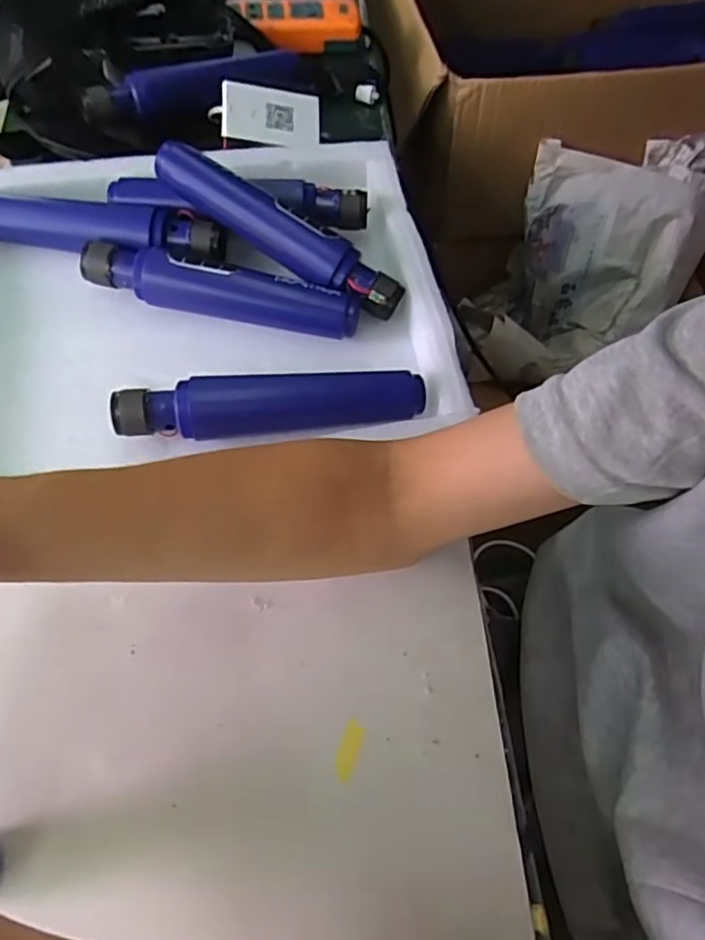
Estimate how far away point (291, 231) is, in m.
0.413
